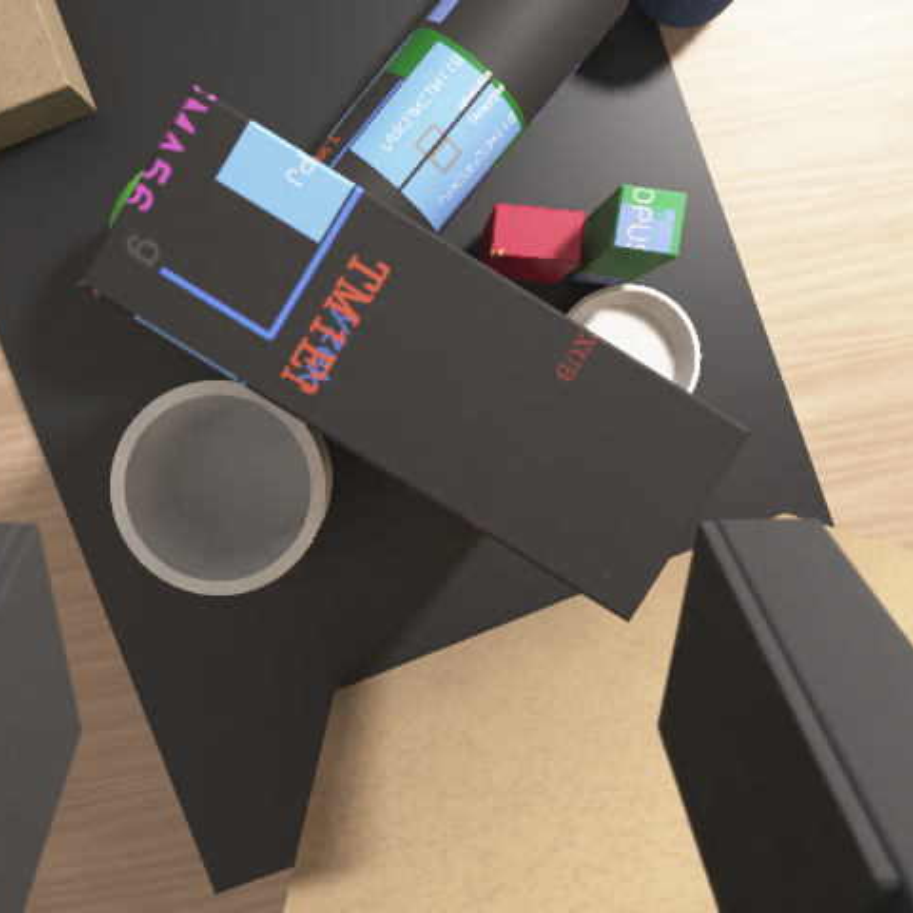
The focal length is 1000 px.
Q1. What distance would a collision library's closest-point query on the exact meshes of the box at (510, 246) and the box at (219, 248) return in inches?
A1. 1

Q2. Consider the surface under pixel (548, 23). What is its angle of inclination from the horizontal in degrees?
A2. 26

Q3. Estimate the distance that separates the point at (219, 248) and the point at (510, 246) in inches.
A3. 7

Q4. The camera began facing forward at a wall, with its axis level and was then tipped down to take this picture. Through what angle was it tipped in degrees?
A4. 86

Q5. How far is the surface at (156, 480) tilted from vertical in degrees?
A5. 3

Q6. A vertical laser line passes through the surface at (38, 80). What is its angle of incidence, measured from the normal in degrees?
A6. 0

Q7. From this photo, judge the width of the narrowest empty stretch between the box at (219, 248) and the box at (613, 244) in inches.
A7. 2

